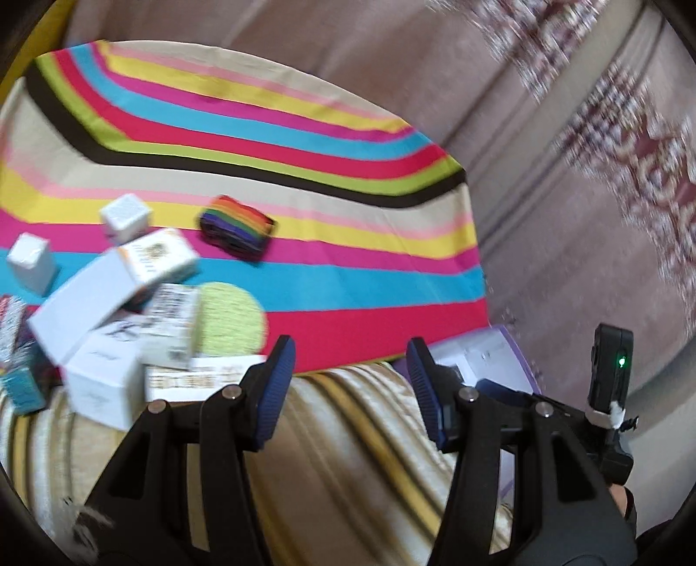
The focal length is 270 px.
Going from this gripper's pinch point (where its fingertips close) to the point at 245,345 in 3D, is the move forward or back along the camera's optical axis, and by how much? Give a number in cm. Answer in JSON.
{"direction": "forward", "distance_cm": 6.9}

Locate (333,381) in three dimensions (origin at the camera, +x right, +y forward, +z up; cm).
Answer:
(-1.4, 20.4, -8.7)

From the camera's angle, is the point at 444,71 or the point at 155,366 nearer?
the point at 155,366

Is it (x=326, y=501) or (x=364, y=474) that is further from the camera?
(x=364, y=474)

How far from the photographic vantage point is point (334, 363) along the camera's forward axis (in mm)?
250

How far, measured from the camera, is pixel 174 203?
0.267m

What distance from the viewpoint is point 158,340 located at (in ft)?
0.380

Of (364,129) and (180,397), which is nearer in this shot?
(180,397)

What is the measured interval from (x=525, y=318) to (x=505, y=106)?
0.821m

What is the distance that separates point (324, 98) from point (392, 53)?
21.3 centimetres

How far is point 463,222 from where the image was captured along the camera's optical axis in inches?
20.48

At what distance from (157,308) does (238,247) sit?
12.8 centimetres

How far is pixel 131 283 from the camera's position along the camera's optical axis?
0.135 m

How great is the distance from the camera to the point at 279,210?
36.2cm

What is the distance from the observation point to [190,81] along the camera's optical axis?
36.9 centimetres

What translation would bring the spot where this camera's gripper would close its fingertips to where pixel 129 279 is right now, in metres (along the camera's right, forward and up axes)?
(-0.149, 0.004, 0.031)

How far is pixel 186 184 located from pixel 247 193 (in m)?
0.091

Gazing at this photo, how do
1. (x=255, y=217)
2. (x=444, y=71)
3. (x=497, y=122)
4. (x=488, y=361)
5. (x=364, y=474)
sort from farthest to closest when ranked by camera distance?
1. (x=497, y=122)
2. (x=444, y=71)
3. (x=488, y=361)
4. (x=255, y=217)
5. (x=364, y=474)

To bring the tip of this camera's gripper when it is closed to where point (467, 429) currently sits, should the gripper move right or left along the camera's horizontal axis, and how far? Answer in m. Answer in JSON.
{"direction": "right", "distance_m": 0.032}

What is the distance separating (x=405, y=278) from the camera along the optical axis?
411 mm

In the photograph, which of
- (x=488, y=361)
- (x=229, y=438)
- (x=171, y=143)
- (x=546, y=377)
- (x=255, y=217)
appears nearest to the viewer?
(x=229, y=438)

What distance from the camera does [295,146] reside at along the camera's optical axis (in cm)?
51.6

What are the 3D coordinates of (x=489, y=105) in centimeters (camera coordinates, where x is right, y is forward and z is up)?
(39.0, 57.0, 47.1)

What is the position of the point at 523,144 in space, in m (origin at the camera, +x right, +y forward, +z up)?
(0.627, 0.739, 0.468)

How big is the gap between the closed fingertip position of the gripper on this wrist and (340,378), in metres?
0.096

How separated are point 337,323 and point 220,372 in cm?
15.5

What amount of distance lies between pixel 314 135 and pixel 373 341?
48.6cm
